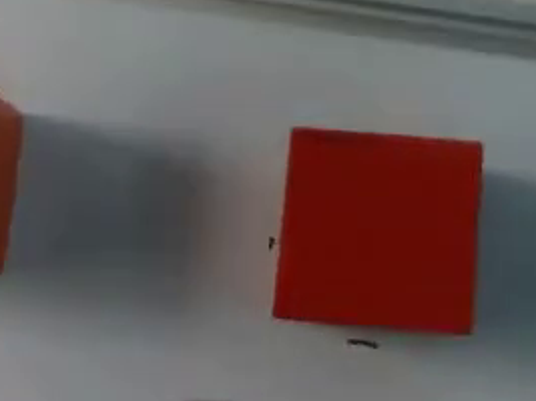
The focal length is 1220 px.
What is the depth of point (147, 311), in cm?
36.7
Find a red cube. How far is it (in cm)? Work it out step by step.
Pixel: (380, 207)
Opposite edges: (283, 222), (477, 239)
Apparent size = √((477 - 283)² + (239 - 222)²) = 195 px
Real size ≈ 5.0 cm
Distance = focal length × real size / apparent size = 1220 × 5.0 / 195 = 31.3 cm
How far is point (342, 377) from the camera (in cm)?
36.0
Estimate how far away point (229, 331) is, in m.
0.364
